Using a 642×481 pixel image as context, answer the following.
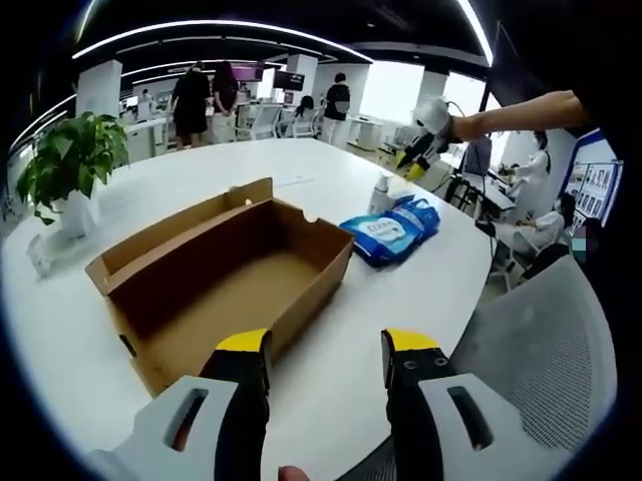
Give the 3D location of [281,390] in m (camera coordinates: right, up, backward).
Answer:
(-0.052, -0.165, -0.184)

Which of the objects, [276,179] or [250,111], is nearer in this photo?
[276,179]

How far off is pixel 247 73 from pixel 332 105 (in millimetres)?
1582

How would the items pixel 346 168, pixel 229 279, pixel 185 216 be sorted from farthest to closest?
pixel 346 168 → pixel 185 216 → pixel 229 279

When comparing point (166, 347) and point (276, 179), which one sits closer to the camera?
point (166, 347)

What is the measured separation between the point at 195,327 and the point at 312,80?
746.2 cm

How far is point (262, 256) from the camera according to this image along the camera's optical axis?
34.6 centimetres

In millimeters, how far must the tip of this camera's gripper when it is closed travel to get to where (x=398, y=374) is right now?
65

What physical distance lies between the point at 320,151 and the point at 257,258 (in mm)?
797

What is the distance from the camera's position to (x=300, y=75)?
313.4cm

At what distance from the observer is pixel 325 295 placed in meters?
0.276

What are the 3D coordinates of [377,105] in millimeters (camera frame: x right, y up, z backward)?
(1292, 3511, -4704)

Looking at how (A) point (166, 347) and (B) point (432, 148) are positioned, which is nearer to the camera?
(A) point (166, 347)

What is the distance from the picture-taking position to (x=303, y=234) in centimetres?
33.0

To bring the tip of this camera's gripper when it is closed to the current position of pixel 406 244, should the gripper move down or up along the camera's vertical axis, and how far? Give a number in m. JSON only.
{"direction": "up", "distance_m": 0.040}

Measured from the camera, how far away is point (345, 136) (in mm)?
3850

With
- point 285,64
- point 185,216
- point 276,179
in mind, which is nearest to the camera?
point 185,216

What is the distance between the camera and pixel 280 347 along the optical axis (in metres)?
0.214

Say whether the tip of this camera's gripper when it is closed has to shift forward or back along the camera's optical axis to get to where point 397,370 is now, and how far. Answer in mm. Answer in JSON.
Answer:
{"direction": "back", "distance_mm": 55}

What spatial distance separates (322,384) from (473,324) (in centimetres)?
29.5

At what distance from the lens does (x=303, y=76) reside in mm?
3186

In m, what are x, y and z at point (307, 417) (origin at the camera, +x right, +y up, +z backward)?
(-0.022, -0.187, -0.163)

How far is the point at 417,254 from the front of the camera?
0.432 meters

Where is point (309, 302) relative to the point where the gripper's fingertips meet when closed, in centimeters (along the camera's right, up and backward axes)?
(-1.8, -1.9, -10.0)

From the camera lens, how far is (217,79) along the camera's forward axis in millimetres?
1822

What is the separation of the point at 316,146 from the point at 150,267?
3.368 ft

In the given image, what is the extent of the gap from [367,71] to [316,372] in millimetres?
6530
